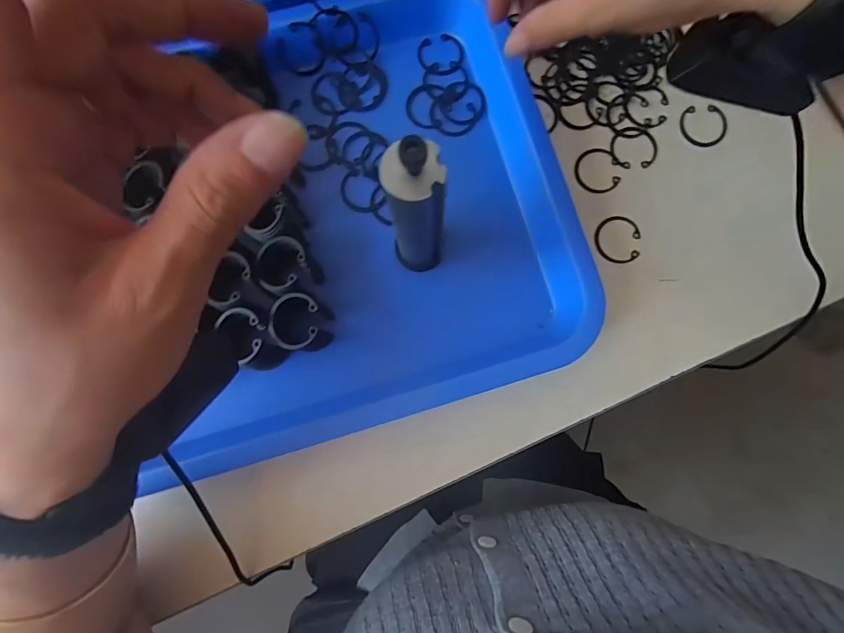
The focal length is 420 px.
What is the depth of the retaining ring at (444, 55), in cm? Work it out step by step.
Edge pixels: (417, 55), (465, 55)
Physical size ≈ 3.8 cm
Size in the image = 465 - 417 = 48 px
Depth = focal length * physical size / size in the image = 420 * 3.8 / 48 = 33.2 cm
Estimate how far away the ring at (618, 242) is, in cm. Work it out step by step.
Edge pixels: (617, 215), (617, 264)
Physical size ≈ 3.7 cm
Size in the image = 264 - 215 = 49 px
Depth = focal length * physical size / size in the image = 420 * 3.7 / 49 = 31.7 cm
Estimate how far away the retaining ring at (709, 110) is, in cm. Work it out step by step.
Edge pixels: (678, 125), (727, 125)
Physical size ≈ 3.8 cm
Size in the image = 727 - 678 = 49 px
Depth = focal length * physical size / size in the image = 420 * 3.8 / 49 = 32.6 cm
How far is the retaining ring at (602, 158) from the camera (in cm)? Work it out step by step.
Edge pixels: (576, 158), (618, 184)
Physical size ≈ 3.8 cm
Size in the image = sqrt((618 - 576)^2 + (184 - 158)^2) = 49 px
Depth = focal length * physical size / size in the image = 420 * 3.8 / 49 = 32.6 cm
